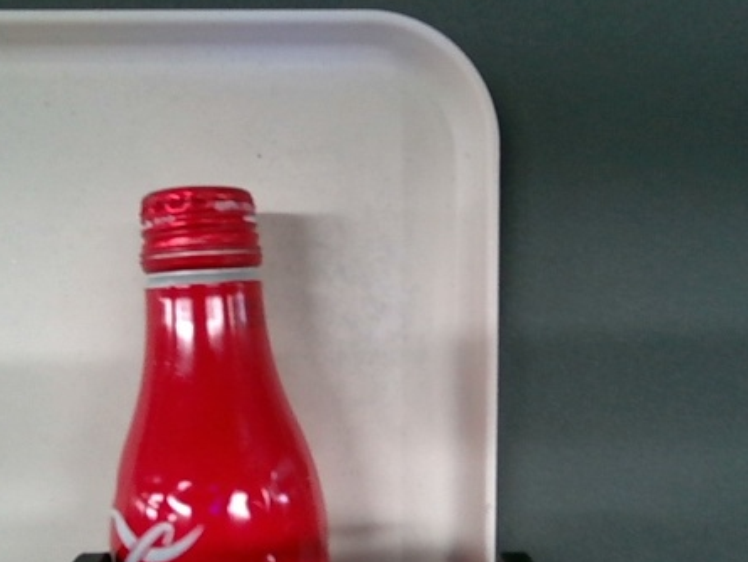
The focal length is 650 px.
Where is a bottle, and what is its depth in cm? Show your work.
Position in the image: (217, 519)
Edge pixels: (120, 468), (313, 464)
Apparent size = sqrt((313 - 120)**2 + (468 - 464)**2) = 193 px
Physical size ~ 4.4 cm
Distance = focal length * physical size / apparent size = 650 * 4.4 / 193 = 14.8 cm
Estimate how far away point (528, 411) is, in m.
0.195
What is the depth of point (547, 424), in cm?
19.6
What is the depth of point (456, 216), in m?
0.190
